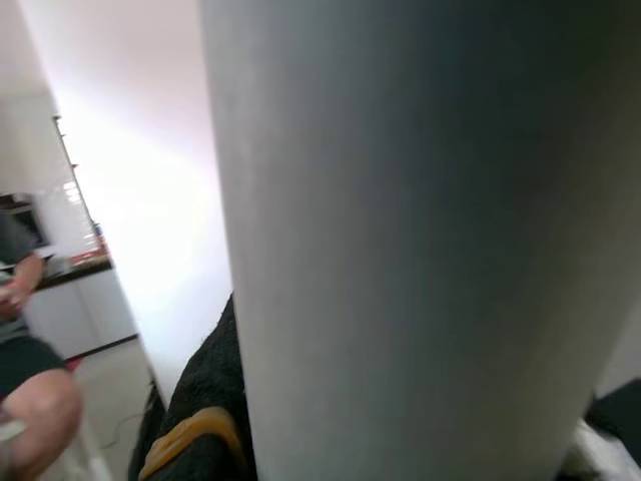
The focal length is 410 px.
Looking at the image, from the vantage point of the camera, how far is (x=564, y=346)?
0.052 m

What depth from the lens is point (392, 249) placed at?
47mm

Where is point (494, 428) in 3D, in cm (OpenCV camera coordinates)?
(2.5, 2.7, 5.7)

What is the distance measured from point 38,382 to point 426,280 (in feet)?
3.758

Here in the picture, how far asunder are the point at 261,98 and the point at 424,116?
0.020 m

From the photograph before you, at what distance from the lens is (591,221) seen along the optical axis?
0.046 m

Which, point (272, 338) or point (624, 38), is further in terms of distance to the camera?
point (272, 338)

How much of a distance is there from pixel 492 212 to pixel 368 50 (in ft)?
0.072

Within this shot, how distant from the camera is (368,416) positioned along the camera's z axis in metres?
0.057

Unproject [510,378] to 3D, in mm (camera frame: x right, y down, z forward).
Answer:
(25, 19, 53)

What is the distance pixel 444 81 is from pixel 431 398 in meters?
0.040

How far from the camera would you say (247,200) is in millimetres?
57

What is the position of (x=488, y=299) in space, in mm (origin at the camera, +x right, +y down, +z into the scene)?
(20, 7, 47)

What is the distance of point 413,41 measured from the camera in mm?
41

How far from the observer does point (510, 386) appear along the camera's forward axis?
54 mm

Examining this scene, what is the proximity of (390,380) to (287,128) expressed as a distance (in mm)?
35

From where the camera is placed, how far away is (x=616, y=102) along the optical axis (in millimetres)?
41

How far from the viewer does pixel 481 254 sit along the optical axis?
0.149 ft

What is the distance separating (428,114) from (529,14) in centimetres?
1.3
